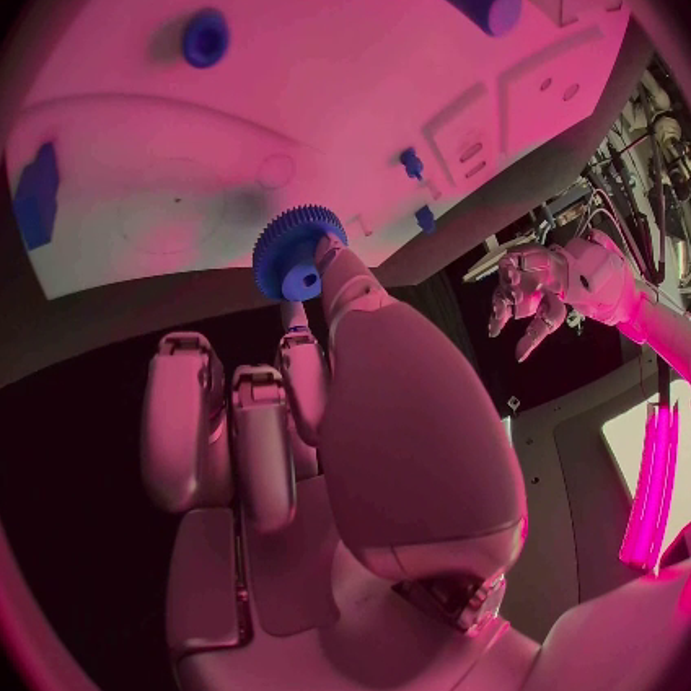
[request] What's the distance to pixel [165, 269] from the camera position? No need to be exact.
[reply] 5 inches.
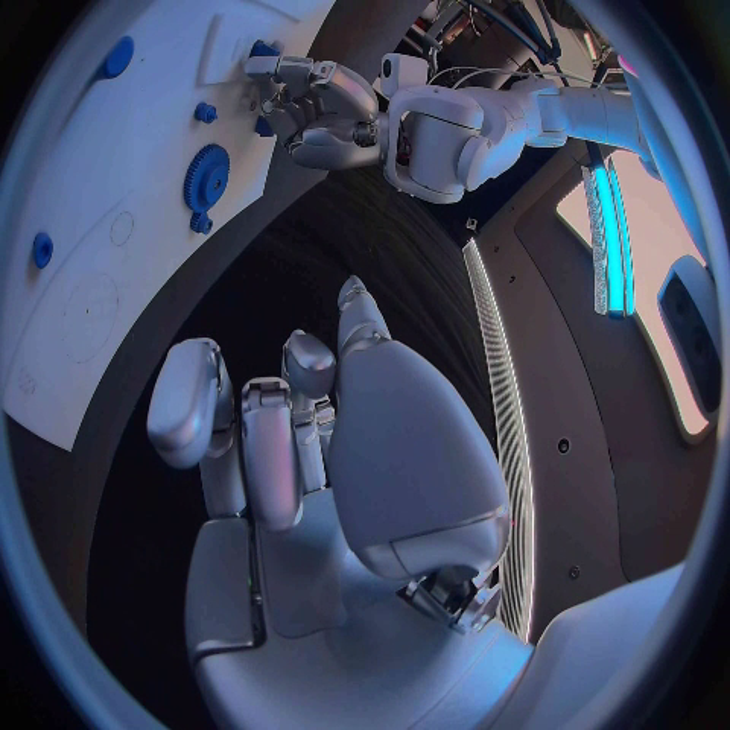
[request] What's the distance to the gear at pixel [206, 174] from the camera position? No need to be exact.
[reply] 5 inches.
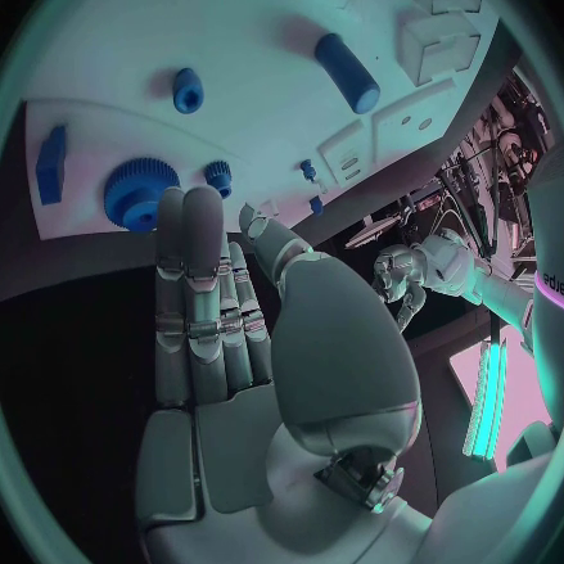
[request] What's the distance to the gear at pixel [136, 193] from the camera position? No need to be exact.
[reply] 3 inches.
